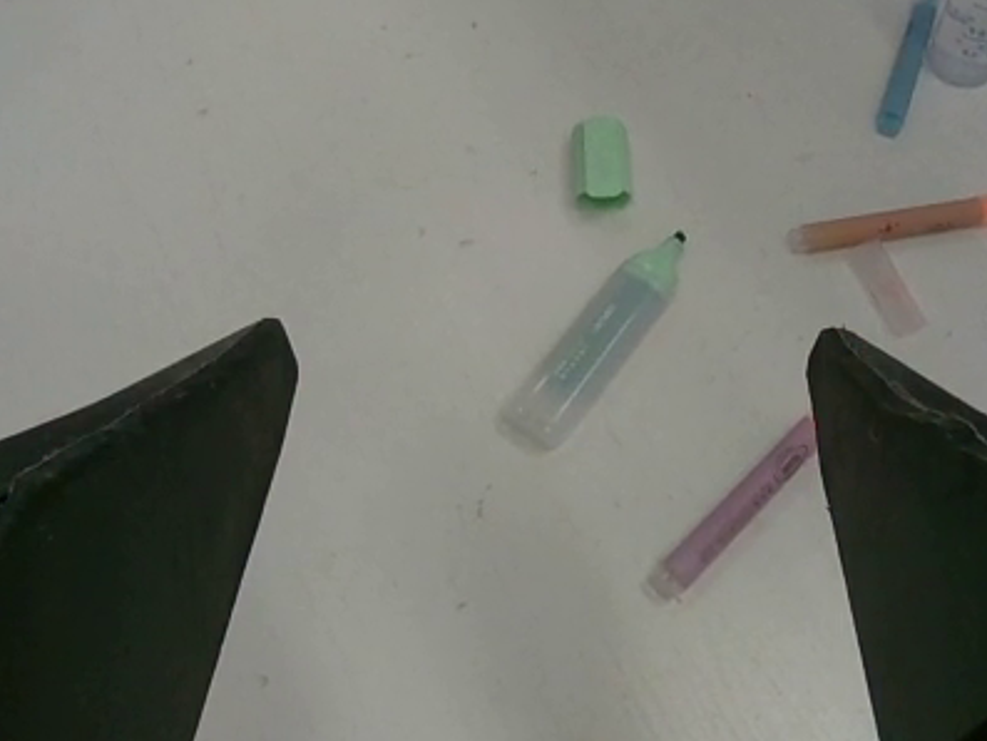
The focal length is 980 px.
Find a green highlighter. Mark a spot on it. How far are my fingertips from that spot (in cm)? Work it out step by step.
Where the fingertips would meet: pixel (548, 352), depth ≈ 14.9 cm
Green highlighter: pixel (595, 349), depth ≈ 36.3 cm
Forward = object depth − fingertip depth = 36.3 − 14.9 = 21.4 cm
Right of the fingertips ≈ 0.8 cm
Down from the fingertips ≈ 2.3 cm
Distance = √(forward² + right² + down²) = √(21.4² + 0.8² + 2.3²) = 21.5 cm
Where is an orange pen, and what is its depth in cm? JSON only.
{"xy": [926, 222], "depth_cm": 39.9}
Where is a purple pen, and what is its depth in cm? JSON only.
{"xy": [737, 508], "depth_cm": 33.3}
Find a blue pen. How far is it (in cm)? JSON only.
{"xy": [906, 55], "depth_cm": 45.2}
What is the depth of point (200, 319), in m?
0.383
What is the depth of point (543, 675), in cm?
31.1
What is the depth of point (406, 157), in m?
0.427
